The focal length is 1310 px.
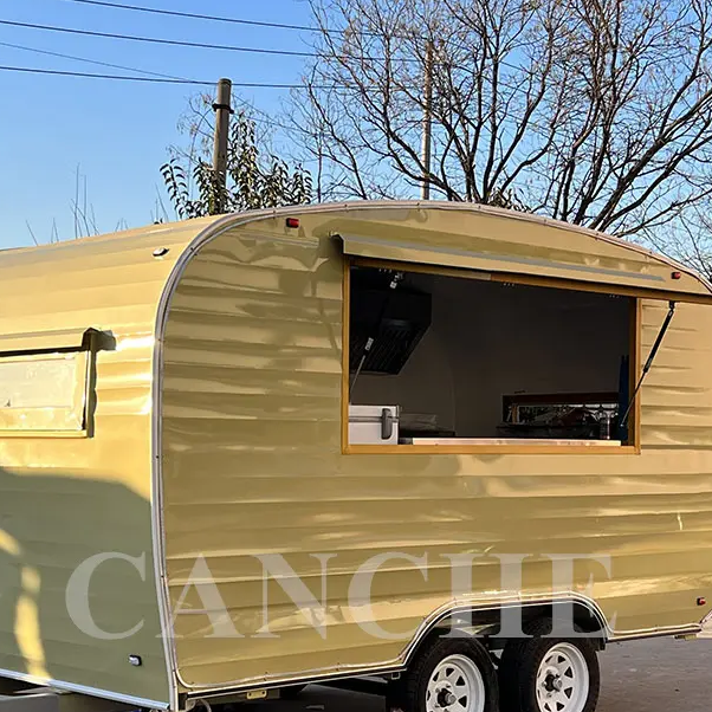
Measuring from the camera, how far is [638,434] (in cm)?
847

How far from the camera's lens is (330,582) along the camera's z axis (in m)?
6.80

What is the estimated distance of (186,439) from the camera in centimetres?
621

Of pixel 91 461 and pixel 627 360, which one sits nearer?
pixel 91 461

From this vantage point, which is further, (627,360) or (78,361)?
(627,360)

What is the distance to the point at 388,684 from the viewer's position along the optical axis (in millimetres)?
7354

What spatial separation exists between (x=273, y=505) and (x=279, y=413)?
18.3 inches

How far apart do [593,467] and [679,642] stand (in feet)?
16.2

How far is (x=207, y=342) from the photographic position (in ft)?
20.8

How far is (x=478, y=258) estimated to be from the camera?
7.66m

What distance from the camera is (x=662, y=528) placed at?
338 inches

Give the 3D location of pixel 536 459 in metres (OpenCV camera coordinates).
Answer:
(1.08, 0.62, 7.85)

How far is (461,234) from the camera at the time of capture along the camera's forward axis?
7.64m

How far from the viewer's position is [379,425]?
286 inches

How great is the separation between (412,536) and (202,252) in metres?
1.99

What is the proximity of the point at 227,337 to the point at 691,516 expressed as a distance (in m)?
3.90

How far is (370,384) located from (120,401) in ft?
13.0

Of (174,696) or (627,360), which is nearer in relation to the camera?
(174,696)

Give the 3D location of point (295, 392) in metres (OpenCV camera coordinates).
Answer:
(-0.31, 0.18, 6.72)

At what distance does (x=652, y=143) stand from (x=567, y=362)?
32.7 feet

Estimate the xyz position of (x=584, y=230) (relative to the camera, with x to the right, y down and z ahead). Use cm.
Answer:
(144, -79, 833)
